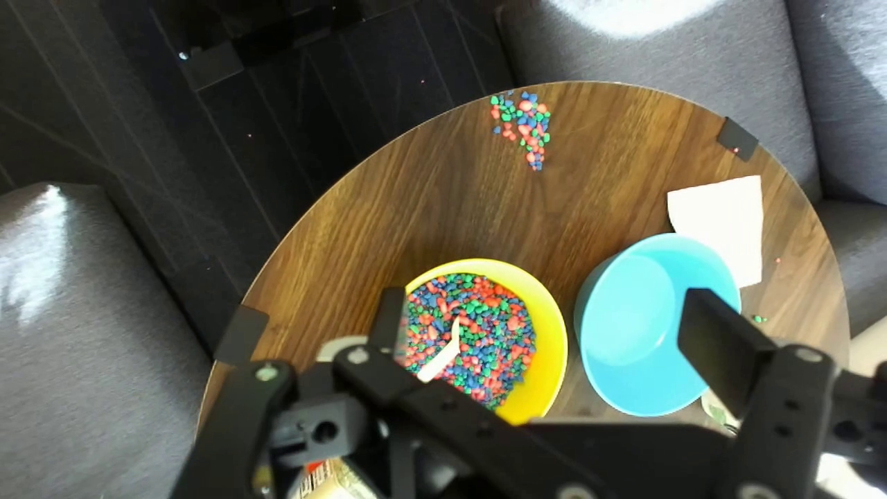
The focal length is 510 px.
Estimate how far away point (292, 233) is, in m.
0.426
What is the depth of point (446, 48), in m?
1.437
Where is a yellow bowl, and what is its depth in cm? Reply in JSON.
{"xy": [546, 360], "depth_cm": 45.6}
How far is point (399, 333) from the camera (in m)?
0.130
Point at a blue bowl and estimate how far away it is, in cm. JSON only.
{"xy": [638, 326], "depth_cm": 53.4}
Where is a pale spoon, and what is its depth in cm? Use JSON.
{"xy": [441, 358], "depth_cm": 41.4}
